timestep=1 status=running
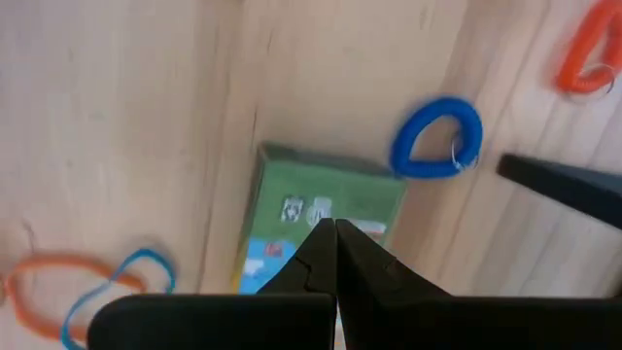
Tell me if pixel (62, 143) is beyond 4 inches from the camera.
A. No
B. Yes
B.
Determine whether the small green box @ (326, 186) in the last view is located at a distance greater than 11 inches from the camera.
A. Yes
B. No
B.
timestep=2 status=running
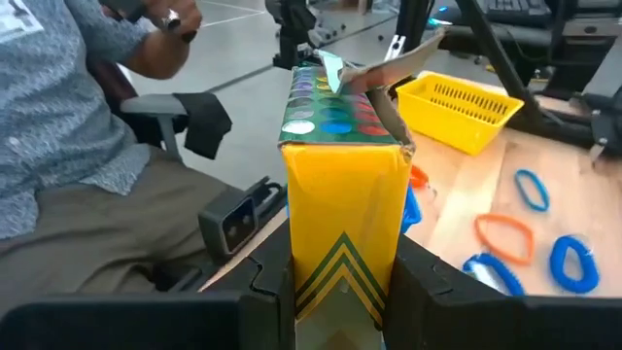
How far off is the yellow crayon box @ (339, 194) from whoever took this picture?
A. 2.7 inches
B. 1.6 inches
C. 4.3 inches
A.
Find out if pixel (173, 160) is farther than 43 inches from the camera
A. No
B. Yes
A.
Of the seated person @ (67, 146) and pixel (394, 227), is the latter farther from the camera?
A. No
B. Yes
A.
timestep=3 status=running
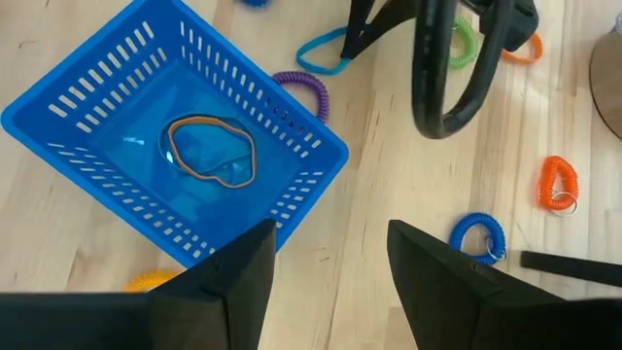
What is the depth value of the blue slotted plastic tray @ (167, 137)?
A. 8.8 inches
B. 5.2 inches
A.
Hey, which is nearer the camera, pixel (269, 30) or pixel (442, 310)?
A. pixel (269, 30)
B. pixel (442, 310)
B.
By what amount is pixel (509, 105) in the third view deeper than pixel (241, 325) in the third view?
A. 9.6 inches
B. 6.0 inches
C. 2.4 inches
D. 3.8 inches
A.
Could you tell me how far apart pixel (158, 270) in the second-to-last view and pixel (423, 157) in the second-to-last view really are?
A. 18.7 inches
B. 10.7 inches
A.
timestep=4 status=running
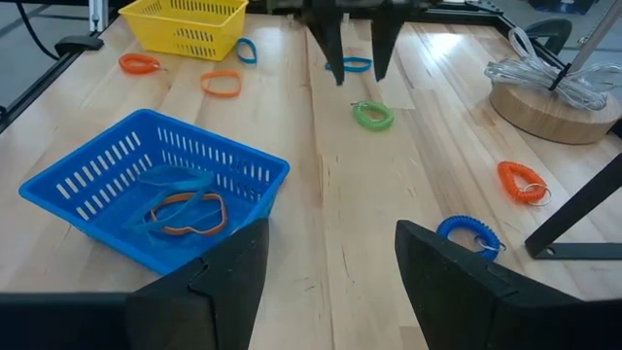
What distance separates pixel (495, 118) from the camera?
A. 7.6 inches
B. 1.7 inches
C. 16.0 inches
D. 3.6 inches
C.
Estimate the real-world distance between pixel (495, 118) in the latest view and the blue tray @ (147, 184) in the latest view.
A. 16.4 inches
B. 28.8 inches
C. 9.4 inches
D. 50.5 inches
A.
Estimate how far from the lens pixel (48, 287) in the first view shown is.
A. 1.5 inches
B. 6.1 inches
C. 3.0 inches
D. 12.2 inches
B.
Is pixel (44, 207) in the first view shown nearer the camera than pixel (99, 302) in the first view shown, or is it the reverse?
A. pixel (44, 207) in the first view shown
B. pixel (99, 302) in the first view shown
A.
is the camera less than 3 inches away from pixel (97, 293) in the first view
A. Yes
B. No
B.
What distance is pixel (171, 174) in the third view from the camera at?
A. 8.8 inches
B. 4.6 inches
A.
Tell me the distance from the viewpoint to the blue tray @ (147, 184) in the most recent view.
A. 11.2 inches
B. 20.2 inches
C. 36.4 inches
A.
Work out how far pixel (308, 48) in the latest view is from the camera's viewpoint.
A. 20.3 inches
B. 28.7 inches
A.
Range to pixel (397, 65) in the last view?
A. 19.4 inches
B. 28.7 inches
A.
